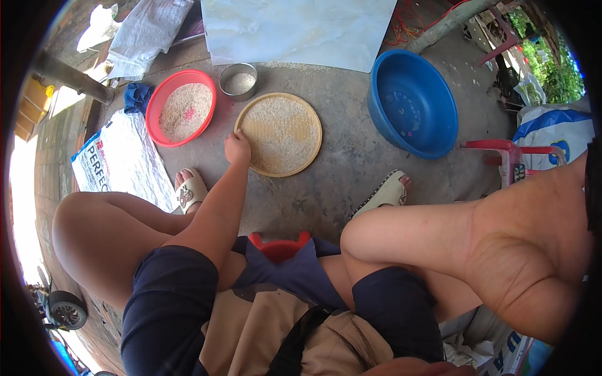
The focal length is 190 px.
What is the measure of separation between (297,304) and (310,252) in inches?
6.83

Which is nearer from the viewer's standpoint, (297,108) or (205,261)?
(205,261)

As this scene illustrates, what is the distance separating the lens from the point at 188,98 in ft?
1.71

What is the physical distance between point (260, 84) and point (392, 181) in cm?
54.1

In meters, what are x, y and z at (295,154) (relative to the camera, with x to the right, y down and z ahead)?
(-0.032, -0.100, 0.592)

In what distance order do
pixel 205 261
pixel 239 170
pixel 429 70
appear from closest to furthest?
pixel 205 261 → pixel 239 170 → pixel 429 70

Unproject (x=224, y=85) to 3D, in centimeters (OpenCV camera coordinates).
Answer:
(-26.7, -33.6, 53.6)

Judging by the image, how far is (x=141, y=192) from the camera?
1.593ft

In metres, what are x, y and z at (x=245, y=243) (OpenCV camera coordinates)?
(-0.136, 0.128, 0.409)

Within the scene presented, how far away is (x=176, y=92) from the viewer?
50.0 centimetres

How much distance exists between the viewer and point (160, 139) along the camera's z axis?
476 millimetres

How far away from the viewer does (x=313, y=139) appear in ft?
1.97

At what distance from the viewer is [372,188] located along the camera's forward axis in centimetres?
65.1

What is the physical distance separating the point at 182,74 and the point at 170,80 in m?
0.05

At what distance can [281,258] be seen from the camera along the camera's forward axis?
17.66 inches

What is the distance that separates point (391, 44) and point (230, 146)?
2.638 ft

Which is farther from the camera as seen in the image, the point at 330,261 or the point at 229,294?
the point at 330,261

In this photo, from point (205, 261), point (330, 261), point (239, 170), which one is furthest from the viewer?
point (239, 170)

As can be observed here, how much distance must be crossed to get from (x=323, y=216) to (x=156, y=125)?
64.8 centimetres

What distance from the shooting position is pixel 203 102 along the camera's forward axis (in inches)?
20.70

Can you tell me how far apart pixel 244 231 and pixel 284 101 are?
1.426 ft

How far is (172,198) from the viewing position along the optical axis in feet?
1.74

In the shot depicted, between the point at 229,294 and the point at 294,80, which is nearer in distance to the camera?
the point at 229,294
